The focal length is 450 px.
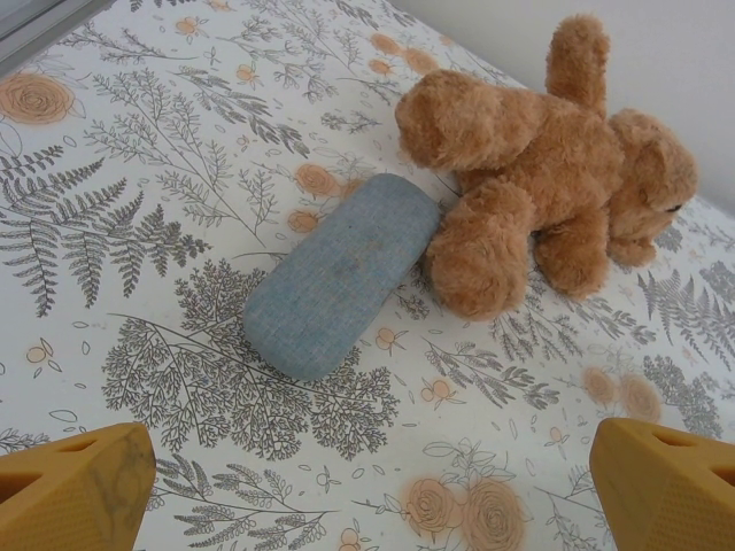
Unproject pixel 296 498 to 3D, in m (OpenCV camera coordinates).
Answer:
(-0.033, 0.111, 0.224)

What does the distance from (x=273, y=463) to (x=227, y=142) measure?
0.688 feet

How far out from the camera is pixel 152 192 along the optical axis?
0.271m

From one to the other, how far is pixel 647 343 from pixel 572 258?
11.3 centimetres

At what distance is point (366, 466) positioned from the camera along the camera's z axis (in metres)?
0.245

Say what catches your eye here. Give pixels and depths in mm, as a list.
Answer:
- blue-grey fabric case (339, 274): 252 mm

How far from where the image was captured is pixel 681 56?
50.2cm

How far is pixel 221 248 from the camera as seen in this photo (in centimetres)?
27.2

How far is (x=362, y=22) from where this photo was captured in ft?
1.458

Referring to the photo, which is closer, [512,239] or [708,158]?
[512,239]

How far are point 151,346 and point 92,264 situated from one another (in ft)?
0.181

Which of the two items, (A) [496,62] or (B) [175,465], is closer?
(B) [175,465]

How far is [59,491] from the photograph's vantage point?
6.6 cm

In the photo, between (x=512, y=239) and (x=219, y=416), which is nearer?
(x=219, y=416)

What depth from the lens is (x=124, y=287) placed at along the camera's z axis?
23.9cm

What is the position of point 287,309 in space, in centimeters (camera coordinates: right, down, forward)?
(-3.9, 1.7, 23.4)

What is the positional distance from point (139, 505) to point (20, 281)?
187 mm

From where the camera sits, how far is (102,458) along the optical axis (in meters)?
0.077
